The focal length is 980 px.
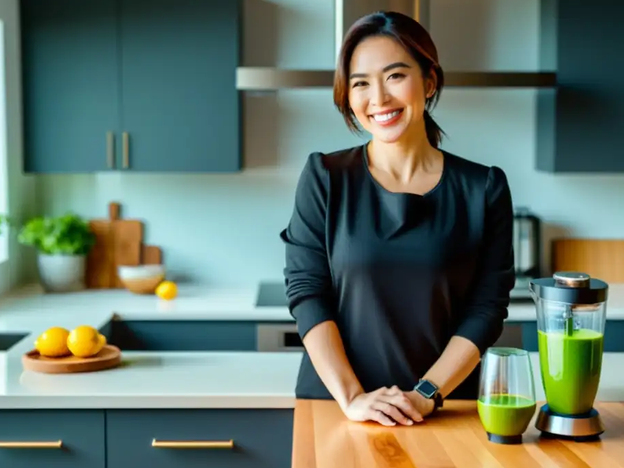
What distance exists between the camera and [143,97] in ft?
13.3

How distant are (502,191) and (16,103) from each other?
265 centimetres

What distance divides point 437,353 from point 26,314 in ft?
6.79

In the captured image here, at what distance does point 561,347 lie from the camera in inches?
70.1

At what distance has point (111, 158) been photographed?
13.3 feet

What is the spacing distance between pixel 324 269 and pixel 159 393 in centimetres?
55

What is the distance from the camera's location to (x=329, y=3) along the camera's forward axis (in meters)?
4.36

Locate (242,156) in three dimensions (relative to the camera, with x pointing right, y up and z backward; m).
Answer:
(-0.31, 0.34, -4.35)

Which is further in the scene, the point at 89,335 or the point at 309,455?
the point at 89,335

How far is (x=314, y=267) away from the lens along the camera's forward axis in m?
2.08

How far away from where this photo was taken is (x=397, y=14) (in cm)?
206

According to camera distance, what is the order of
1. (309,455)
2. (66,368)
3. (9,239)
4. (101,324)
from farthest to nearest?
(9,239), (101,324), (66,368), (309,455)

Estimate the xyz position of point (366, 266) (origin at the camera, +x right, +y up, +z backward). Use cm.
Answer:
(11, -7, -203)

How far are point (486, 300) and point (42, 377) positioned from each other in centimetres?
118

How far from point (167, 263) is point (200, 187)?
380mm

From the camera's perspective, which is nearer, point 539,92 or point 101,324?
point 101,324

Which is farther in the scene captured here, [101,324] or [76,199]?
[76,199]

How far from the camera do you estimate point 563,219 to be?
14.7ft

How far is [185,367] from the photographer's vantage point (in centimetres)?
259

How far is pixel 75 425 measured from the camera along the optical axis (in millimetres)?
2366

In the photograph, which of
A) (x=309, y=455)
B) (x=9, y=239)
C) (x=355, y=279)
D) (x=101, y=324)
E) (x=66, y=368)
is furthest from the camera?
(x=9, y=239)

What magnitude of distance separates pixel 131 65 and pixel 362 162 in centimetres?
216

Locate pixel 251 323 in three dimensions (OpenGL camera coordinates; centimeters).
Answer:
(-23, -34, -376)
